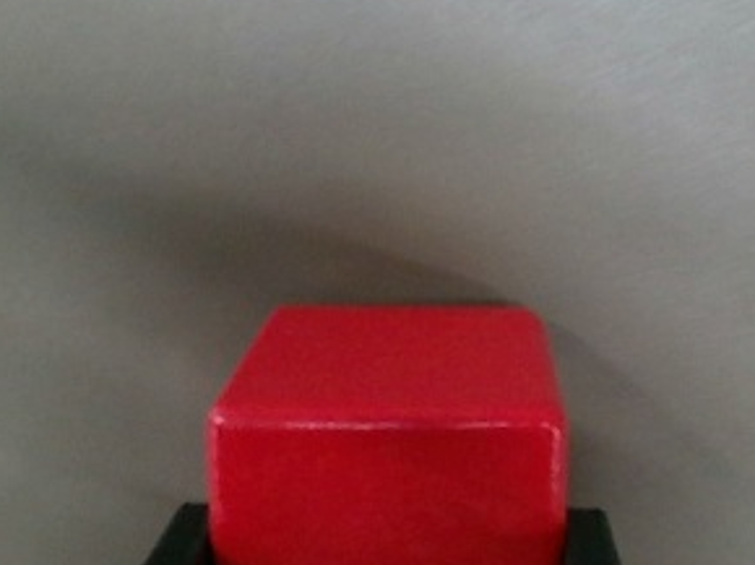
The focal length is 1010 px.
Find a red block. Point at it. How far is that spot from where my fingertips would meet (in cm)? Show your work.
Where the fingertips would meet: at (390, 562), depth ≈ 16.4 cm
Red block: at (384, 441), depth ≈ 14.1 cm
Ahead = object depth - fingertip depth = 14.1 - 16.4 = -2.3 cm
Right of the fingertips ≈ 0.1 cm
Down from the fingertips ≈ -2.6 cm
Straight-line distance = √(ahead² + right² + down²) = √((-2.3)² + 0.1² + (-2.6)²) = 3.5 cm
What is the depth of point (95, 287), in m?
0.185
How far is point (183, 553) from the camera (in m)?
0.142
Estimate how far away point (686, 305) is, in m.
0.186
